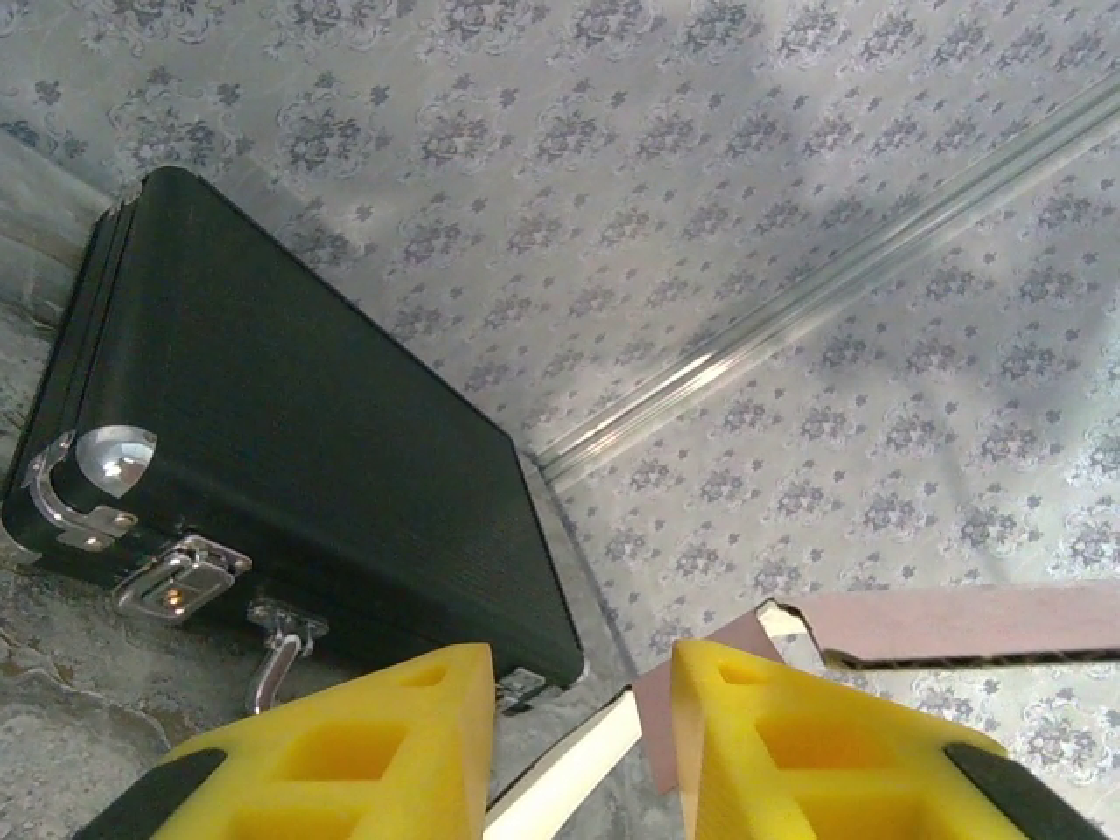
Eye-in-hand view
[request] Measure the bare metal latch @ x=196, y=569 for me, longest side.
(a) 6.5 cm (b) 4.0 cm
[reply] b
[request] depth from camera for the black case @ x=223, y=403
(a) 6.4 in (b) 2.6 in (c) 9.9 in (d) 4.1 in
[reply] c
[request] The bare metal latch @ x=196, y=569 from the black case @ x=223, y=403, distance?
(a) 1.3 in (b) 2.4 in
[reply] b
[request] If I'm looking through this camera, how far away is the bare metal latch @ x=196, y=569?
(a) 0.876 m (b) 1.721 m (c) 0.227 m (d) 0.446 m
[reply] c
